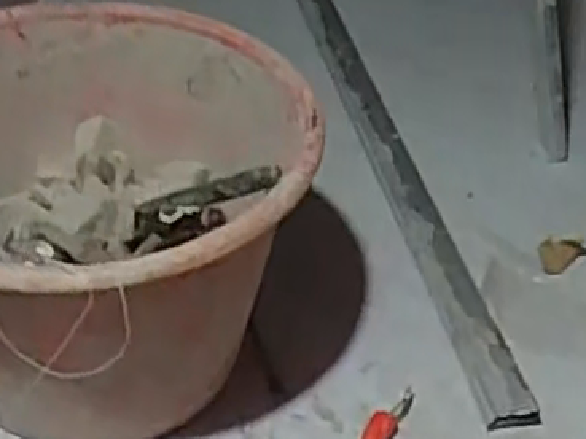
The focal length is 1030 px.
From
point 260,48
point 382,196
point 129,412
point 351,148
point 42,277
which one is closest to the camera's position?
point 42,277

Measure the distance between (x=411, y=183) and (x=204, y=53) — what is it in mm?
248

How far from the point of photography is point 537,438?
69.8cm

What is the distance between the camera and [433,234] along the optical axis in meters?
0.82

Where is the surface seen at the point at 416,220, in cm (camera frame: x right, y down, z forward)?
(10.1, 0.1, 85.3)

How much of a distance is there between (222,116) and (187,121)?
1.61 inches

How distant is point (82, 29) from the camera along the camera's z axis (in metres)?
0.79

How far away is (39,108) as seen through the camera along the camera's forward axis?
0.76 m

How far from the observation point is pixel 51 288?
1.678 feet

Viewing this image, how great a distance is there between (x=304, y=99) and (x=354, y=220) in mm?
229

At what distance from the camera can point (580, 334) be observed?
77.2 cm

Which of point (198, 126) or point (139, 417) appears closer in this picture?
point (139, 417)

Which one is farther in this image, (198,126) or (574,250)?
(574,250)

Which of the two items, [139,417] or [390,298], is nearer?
[139,417]

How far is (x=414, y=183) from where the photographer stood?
919 mm

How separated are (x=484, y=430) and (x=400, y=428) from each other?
5.9cm

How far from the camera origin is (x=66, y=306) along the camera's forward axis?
20.83 inches

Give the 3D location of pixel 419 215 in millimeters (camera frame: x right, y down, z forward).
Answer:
(103, -3, 856)

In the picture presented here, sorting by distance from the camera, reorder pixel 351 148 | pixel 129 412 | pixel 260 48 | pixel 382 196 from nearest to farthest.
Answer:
pixel 129 412 → pixel 260 48 → pixel 382 196 → pixel 351 148

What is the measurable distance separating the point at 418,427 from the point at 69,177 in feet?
1.03

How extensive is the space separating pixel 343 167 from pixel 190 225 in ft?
1.07

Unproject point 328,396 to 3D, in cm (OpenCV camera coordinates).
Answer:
(2.5, 12.3, 71.6)

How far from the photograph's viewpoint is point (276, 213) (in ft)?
1.81
